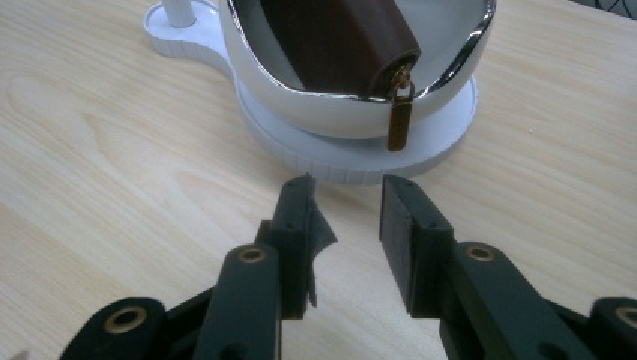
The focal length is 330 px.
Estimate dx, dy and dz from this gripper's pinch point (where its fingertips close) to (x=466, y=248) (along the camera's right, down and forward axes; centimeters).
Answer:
(2.4, 0.9, -4.0)

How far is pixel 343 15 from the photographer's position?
4.95 inches

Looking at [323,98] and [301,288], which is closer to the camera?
[301,288]

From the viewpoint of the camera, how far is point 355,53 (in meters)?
0.130

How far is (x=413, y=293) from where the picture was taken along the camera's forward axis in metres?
0.078

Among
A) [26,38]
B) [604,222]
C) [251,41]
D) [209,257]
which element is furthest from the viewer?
[26,38]

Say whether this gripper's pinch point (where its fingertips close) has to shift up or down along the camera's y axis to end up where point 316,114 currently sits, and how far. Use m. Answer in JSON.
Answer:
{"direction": "up", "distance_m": 0.037}

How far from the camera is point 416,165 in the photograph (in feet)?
0.648

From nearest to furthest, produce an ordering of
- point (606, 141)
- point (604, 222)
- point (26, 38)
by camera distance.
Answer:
1. point (604, 222)
2. point (606, 141)
3. point (26, 38)

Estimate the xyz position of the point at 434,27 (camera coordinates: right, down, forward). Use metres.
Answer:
(0.059, -0.077, 0.164)

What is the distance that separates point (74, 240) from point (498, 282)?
7.88 inches

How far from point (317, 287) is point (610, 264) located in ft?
0.547

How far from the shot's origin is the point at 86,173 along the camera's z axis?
195 mm

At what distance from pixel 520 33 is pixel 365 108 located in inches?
9.57

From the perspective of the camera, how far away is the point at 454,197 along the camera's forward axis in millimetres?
201

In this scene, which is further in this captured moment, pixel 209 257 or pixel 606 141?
pixel 606 141

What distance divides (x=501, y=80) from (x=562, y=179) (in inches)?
3.65

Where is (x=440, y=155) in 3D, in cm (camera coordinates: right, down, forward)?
(7.7, -1.5, 20.4)

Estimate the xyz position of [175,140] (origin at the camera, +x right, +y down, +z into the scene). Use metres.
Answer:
(-0.092, -0.026, 0.211)

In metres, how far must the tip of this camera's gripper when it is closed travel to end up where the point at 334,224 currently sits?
0.077

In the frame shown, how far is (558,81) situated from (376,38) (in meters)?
0.222

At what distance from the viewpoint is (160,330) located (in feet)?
0.184

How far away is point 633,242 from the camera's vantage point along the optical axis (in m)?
0.193

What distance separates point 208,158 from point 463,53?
0.152 m

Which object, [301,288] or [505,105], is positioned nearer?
[301,288]

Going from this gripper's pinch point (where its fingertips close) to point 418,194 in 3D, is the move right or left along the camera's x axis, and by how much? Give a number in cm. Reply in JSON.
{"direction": "right", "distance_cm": 1.9}

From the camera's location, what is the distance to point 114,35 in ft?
0.856
